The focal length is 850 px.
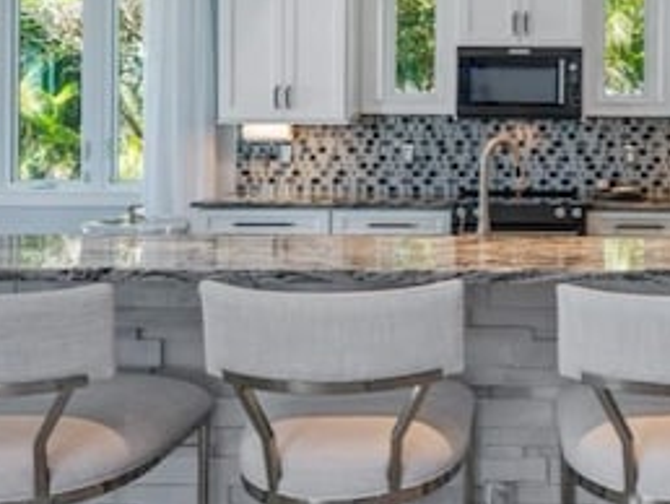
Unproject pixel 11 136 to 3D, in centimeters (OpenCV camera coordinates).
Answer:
(-187, -72, 556)

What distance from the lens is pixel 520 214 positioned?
14.6 ft

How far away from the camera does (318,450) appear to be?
178cm

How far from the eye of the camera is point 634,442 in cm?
165

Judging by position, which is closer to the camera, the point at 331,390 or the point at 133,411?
the point at 331,390

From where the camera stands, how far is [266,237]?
99.3 inches

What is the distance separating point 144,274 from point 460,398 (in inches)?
29.7

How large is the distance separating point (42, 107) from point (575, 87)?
3196 mm

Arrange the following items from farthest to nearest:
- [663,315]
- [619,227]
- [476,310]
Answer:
[619,227] → [476,310] → [663,315]

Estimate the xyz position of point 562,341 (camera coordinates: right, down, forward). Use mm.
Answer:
(448, 177, 1667)

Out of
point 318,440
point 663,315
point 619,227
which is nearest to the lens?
point 663,315

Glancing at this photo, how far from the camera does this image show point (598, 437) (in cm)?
174

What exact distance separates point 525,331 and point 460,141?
304 centimetres

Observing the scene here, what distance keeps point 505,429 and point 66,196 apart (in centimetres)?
393

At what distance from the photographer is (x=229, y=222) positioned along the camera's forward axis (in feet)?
15.8

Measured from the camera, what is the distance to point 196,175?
16.5 ft

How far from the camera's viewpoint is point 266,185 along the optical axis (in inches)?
209

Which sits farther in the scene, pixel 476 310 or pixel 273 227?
pixel 273 227

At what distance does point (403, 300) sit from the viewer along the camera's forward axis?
5.42 ft

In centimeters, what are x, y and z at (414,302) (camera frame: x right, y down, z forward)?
(16, 9, 166)

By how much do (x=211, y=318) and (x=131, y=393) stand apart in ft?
1.58

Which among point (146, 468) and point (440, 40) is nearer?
point (146, 468)

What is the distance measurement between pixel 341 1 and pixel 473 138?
3.67 feet
